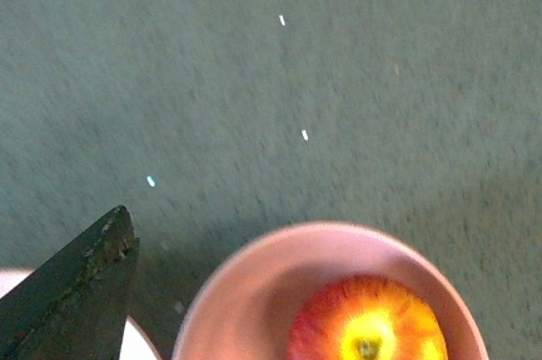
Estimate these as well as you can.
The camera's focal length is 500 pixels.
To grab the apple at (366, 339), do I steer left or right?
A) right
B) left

A) right

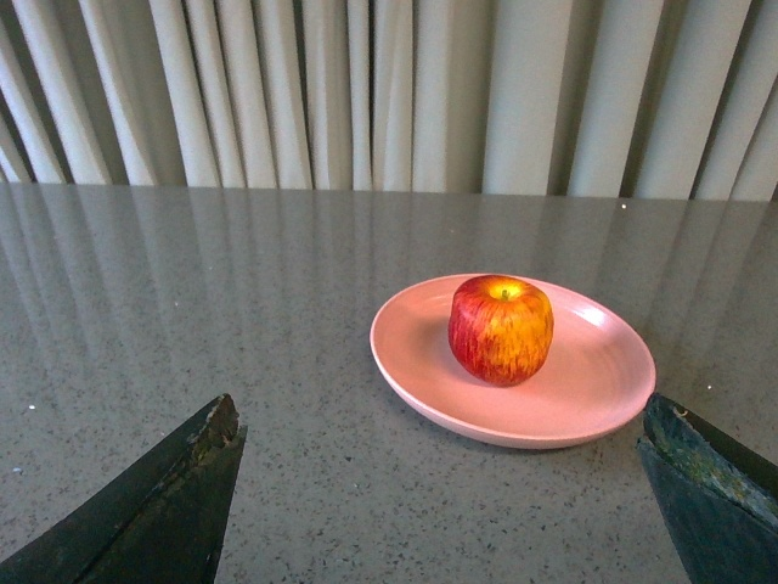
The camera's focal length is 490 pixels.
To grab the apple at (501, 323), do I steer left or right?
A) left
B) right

B) right

